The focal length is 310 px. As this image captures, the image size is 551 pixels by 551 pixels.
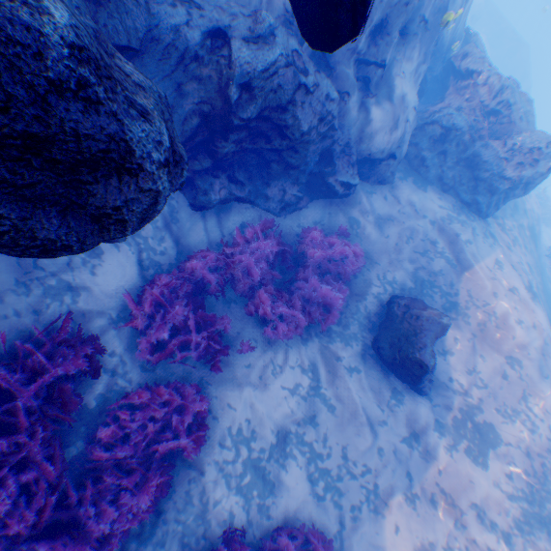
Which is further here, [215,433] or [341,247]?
[341,247]

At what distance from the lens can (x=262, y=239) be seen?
285 inches

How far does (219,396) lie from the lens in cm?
591

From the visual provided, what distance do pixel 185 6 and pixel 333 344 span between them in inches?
281

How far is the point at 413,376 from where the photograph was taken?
6599mm

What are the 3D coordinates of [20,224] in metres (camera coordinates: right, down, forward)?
(-1.84, -0.37, 2.19)

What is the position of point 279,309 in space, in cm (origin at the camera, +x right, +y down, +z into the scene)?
(8, 72, 669)

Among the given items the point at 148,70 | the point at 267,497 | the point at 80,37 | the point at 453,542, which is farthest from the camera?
the point at 453,542

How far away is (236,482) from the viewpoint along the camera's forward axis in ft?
18.3

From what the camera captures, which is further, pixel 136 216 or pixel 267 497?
pixel 267 497

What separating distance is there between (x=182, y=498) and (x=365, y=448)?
3.69m

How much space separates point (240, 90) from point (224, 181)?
237 centimetres

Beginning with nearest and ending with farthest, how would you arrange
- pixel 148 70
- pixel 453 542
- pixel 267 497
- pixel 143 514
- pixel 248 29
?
pixel 143 514, pixel 148 70, pixel 248 29, pixel 267 497, pixel 453 542

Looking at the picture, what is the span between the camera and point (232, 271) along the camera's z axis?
6987mm

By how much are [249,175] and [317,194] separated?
206 cm

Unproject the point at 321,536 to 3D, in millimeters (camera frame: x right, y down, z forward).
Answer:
(809, 4625, 5732)

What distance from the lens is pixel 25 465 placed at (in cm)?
364

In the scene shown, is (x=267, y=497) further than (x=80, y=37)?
Yes

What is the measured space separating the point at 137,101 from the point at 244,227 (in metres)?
5.30

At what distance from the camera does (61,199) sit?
7.56 ft

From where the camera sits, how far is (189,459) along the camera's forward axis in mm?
5312

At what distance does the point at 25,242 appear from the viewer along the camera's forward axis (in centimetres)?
228

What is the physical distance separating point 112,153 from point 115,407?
4.19 meters
